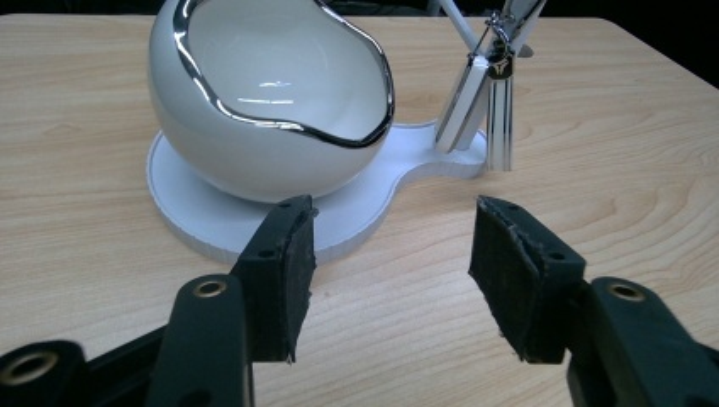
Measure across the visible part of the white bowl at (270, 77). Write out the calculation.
Actual size ≈ 12.9 cm
Opposite edges: (153, 100), (392, 100)
Size in the image = 392 - 153 = 239 px
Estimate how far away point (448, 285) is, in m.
0.229
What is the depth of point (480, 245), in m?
0.099
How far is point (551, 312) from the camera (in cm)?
7.3
